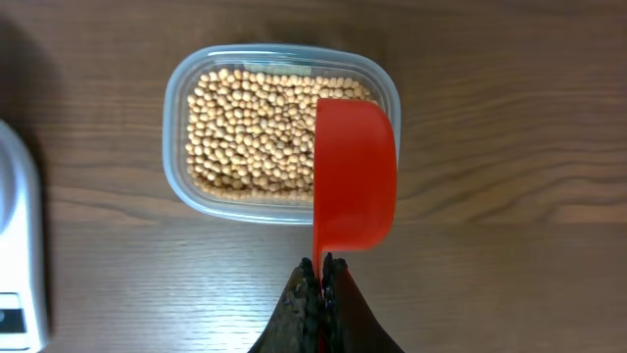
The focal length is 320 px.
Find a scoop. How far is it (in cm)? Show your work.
Pixel: (356, 151)
Edges: (314, 187), (396, 188)
Apparent span = √((396 - 314)² + (188 - 187)²) = 82 px
Actual span ≈ 2.7 cm
Distance = focal length · actual span / apparent span = 320 · 2.7 / 82 = 10.5 cm
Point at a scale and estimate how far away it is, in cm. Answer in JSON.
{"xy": [23, 287], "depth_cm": 26.3}
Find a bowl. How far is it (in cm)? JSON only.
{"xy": [277, 59], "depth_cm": 21.8}
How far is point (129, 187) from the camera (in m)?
0.28
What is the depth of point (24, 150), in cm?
26.7
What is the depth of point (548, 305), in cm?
30.7
